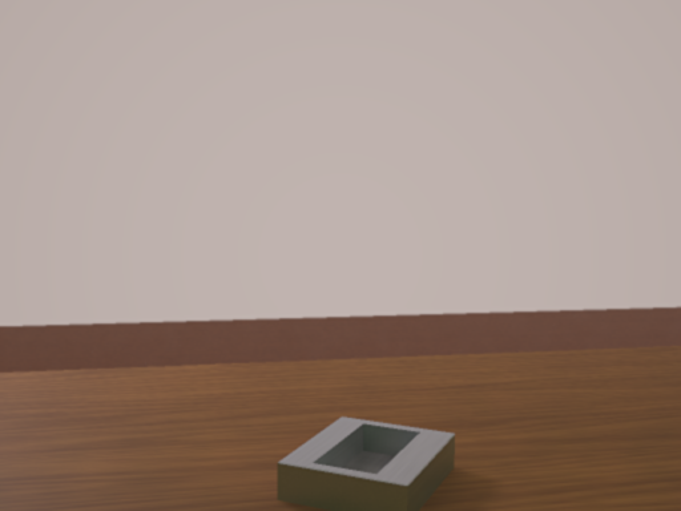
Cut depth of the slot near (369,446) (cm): 1.4
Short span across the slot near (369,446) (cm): 3.0
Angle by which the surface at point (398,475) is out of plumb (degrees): 89
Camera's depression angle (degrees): 7
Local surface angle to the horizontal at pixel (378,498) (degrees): 90
